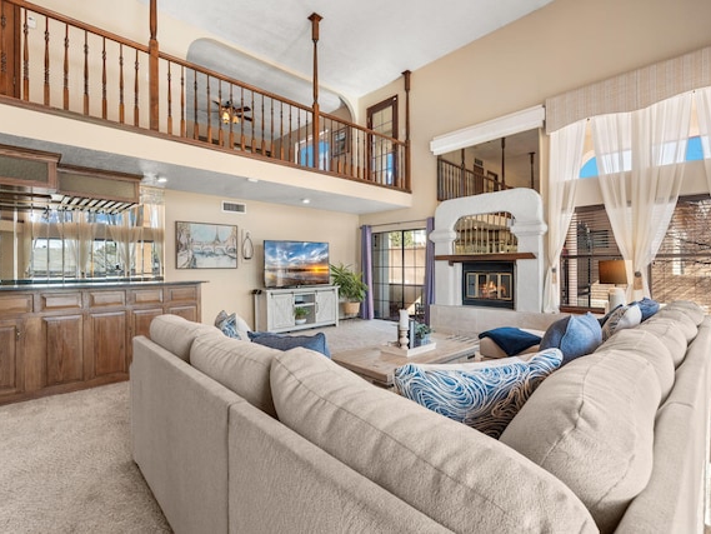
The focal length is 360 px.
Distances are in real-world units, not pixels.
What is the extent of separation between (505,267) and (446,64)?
3442mm

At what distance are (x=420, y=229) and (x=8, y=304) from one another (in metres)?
5.51

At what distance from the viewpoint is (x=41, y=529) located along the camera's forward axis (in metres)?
1.58

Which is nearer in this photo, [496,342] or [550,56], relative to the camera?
[496,342]

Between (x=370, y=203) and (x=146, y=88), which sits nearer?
(x=146, y=88)

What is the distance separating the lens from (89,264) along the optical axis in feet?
14.6

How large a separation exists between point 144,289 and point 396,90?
544 cm

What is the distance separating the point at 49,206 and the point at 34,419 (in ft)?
8.06

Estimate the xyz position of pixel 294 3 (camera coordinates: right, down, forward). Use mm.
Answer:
(-797, -3432, 4740)

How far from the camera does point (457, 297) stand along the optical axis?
578cm

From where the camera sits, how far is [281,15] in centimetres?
497

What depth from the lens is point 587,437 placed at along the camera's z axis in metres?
0.61

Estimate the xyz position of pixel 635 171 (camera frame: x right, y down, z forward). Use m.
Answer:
(3.13, -1.06, 4.07)

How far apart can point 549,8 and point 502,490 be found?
6.15 metres

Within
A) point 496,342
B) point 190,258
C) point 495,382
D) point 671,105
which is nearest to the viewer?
point 495,382

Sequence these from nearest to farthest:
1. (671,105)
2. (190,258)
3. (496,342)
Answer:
(496,342)
(671,105)
(190,258)

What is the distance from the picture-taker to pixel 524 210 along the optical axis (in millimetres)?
4965

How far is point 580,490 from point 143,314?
158 inches

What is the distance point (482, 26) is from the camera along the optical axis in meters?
5.26

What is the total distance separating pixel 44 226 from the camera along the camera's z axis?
13.6ft

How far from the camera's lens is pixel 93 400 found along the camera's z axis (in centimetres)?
305

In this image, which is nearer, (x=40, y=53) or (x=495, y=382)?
(x=495, y=382)

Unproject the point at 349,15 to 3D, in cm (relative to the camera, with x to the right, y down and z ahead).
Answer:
(-8, -342, 496)
